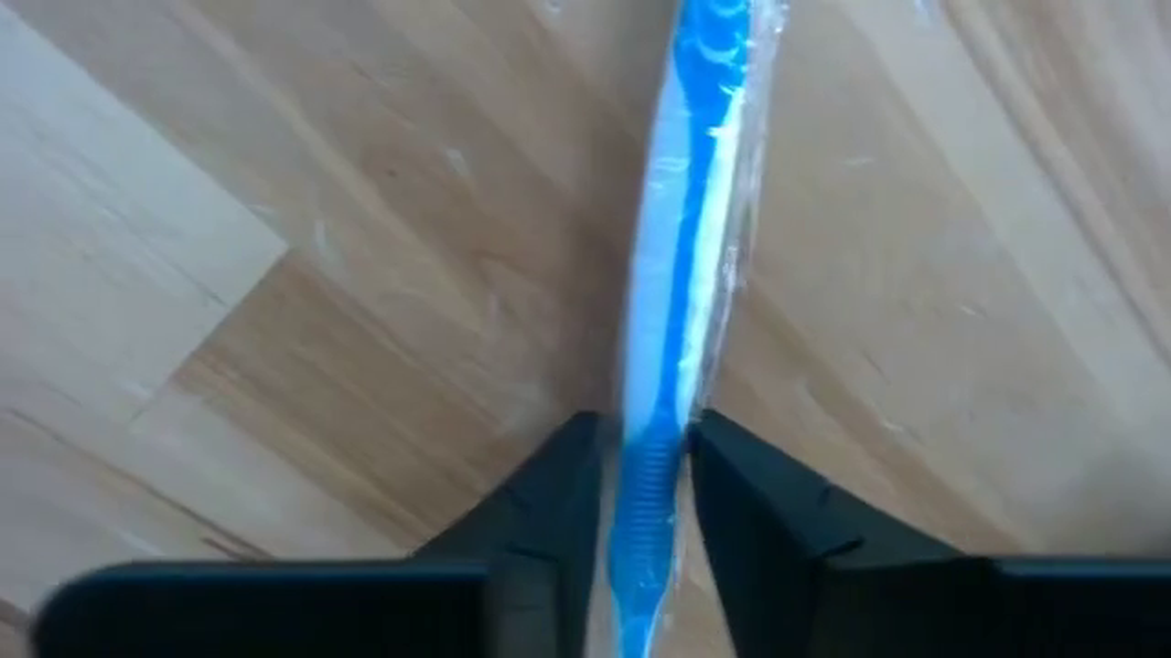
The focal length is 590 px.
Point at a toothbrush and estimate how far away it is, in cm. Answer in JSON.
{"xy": [701, 99], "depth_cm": 8.4}
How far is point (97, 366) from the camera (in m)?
0.098
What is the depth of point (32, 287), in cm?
9.3
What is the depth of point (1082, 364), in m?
0.127
